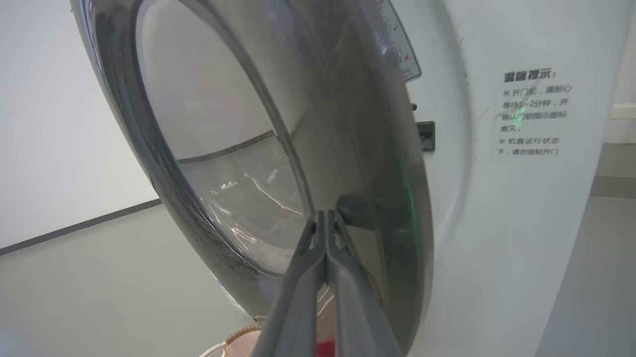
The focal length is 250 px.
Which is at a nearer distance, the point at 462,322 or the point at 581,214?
the point at 581,214

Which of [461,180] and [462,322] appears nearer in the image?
[461,180]

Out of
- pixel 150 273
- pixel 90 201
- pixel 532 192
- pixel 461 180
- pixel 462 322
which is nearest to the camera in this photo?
pixel 532 192

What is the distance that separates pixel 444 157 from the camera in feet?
0.549

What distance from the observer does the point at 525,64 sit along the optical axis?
112 mm

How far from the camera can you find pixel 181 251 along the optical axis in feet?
2.981

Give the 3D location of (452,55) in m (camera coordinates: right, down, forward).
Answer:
(0.076, -0.068, 0.132)

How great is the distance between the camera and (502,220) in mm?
151

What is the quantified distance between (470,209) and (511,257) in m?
0.043

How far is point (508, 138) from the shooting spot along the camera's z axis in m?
0.130

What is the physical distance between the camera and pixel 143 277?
81.2 cm

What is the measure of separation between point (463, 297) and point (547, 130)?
143 mm

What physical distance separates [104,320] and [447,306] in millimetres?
926

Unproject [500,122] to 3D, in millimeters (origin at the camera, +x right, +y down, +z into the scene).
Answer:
(100, -30, 128)

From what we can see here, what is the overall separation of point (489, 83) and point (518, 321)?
17.9 cm

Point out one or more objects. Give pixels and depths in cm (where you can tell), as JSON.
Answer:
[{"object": "sticker", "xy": [405, 59]}, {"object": "notice", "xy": [534, 116], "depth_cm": 12.0}, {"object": "washing machine door", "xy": [378, 163]}]

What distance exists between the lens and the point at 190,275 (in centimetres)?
77.5

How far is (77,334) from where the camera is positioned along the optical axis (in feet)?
2.107
